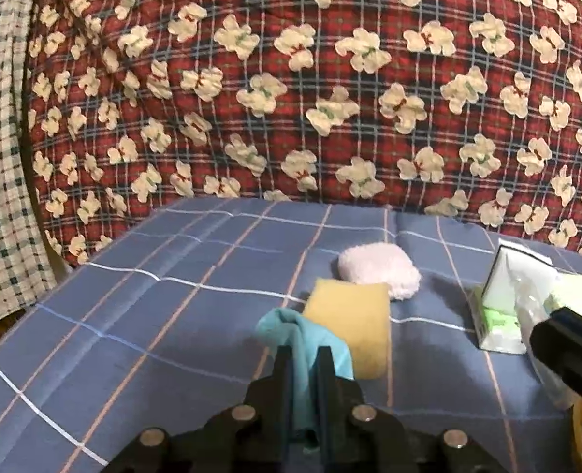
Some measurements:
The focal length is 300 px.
Operator: For the log: distance between the surface at (73, 255) and the surface at (312, 62)?
Robot: 70.3 centimeters
Operator: What is the distance between the camera and the surface at (397, 440)?
Robot: 5.8 centimeters
Operator: I need to know: is the surface at (377, 444) over 3 centimeters from the camera?
Robot: yes
Operator: Give me the depth of the surface at (491, 83).
Robot: 32.5 centimeters
